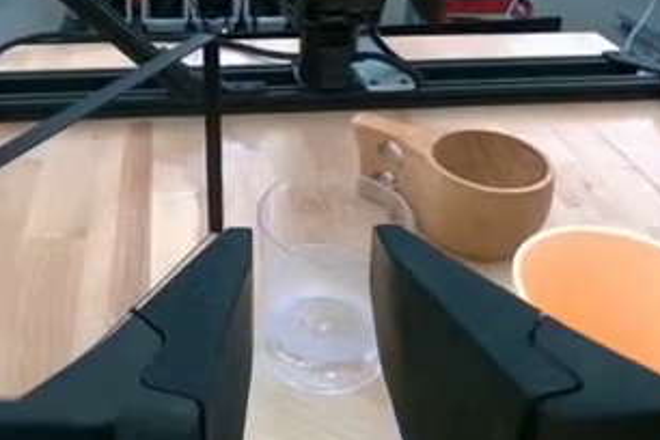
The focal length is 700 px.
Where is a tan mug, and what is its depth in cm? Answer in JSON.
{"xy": [490, 214], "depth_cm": 46.4}
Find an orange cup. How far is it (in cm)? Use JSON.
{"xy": [615, 283], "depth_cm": 30.2}
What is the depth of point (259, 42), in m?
0.836
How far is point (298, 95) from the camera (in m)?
0.676
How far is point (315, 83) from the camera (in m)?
0.678
